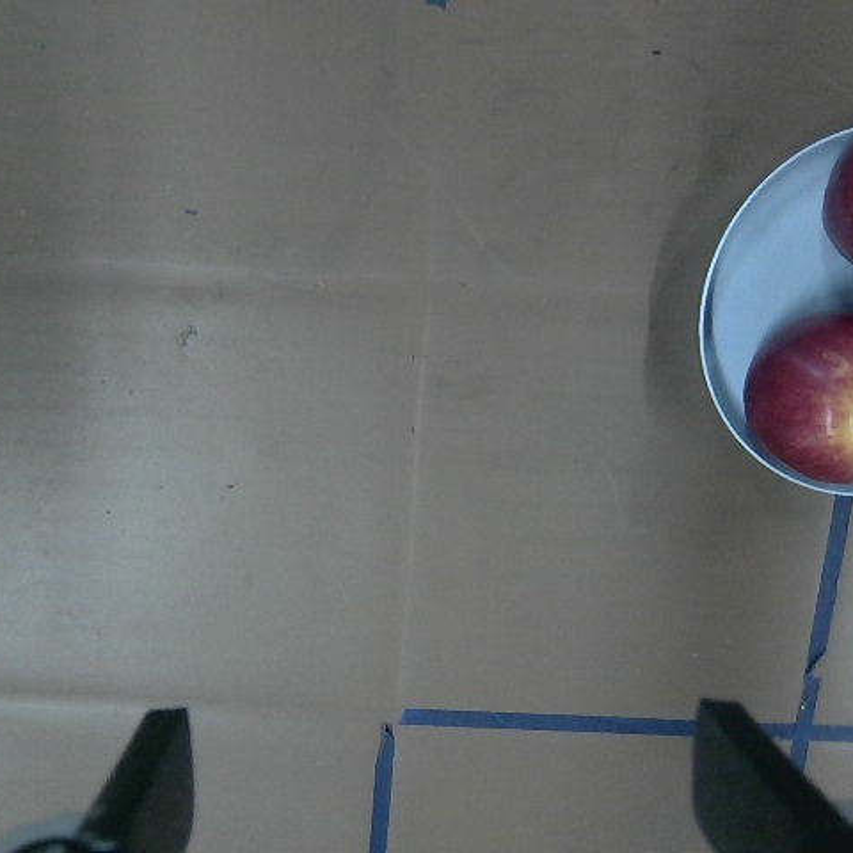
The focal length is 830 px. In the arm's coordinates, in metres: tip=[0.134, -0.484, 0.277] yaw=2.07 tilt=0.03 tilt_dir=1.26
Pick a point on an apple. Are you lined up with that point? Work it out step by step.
Apple: at (841, 390)
Spot straight below the gripper: (393, 473)
Error right in the image ≈ 0.195 m
Error up in the image ≈ 0.045 m
Image right, in the arm's axes = (cos(yaw), sin(yaw)) = (cos(2.07), sin(2.07)) = (-0.479, 0.878)
Image up, in the arm's axes = (-sin(yaw), cos(yaw)) = (-0.878, -0.479)
Move = error right · image right + error up · image up = 0.195 · (-0.479, 0.878) + 0.045 · (-0.878, -0.479) = (-0.133, 0.150) m
New position = tip + move = (0.134, -0.484) + (-0.133, 0.150) = (0.001, -0.334) m
Distance to move = √((-0.133)² + 0.150²) = 0.200 m
Lined up (within 0.02 m)? 0.200 ≥ 0.02, so no
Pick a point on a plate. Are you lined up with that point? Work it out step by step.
Plate: at (777, 271)
Spot straight below the gripper: (393, 473)
Error right in the image ≈ 0.195 m
Error up in the image ≈ 0.100 m
Image right, in the arm's axes = (cos(yaw), sin(yaw)) = (cos(2.07), sin(2.07)) = (-0.479, 0.878)
Image up, in the arm's axes = (-sin(yaw), cos(yaw)) = (-0.878, -0.479)
Move = error right · image right + error up · image up = 0.195 · (-0.479, 0.878) + 0.100 · (-0.878, -0.479) = (-0.181, 0.123) m
New position = tip + move = (0.134, -0.484) + (-0.181, 0.123) = (-0.047, -0.361) m
Distance to move = √((-0.181)² + 0.123²) = 0.219 m
Lined up (within 0.02 m)? 0.219 ≥ 0.02, so no
